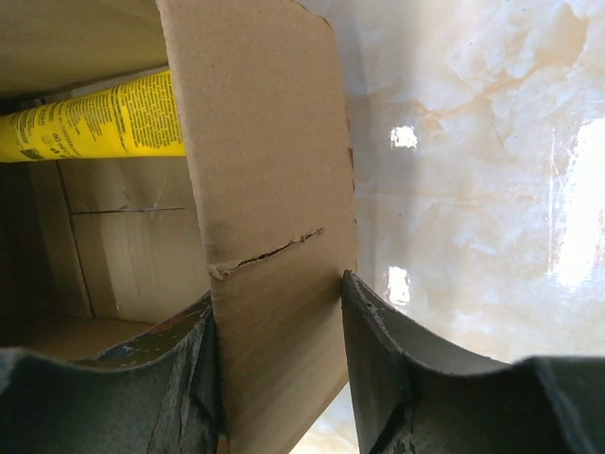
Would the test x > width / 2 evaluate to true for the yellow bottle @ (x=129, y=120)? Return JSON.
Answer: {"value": "no"}
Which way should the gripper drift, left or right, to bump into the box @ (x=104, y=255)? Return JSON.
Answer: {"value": "left"}
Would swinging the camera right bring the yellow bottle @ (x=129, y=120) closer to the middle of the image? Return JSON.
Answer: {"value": "no"}
